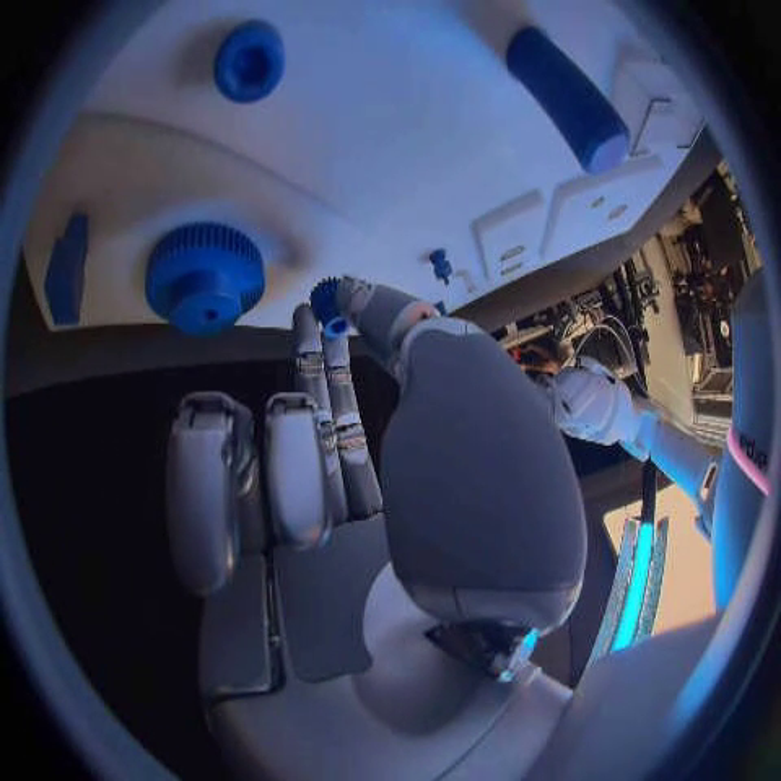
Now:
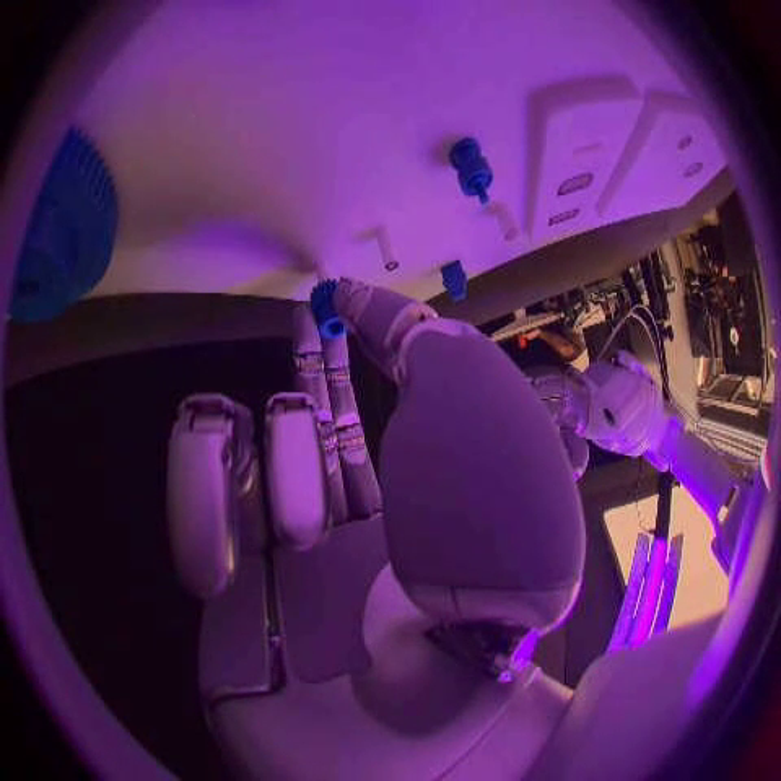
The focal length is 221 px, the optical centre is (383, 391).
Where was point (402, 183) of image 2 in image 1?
[404, 272]
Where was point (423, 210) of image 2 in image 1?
[416, 282]
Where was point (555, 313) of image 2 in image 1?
[544, 326]
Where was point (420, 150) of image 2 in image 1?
[413, 259]
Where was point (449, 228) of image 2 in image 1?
[432, 287]
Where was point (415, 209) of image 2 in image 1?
[411, 282]
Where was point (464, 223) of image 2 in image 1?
[442, 283]
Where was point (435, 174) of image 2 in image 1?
[422, 266]
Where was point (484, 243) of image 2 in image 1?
[458, 290]
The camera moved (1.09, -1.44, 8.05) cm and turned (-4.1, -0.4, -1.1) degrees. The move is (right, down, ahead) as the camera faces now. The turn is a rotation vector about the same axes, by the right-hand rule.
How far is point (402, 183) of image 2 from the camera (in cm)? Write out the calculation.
Match in image 1: (404, 272)
Lens distortion: too large to triangulate
Estimated depth ≈ 8.0 cm
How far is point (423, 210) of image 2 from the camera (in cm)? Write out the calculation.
Match in image 1: (416, 282)
Lens distortion: too large to triangulate
Estimated depth ≈ 10.0 cm
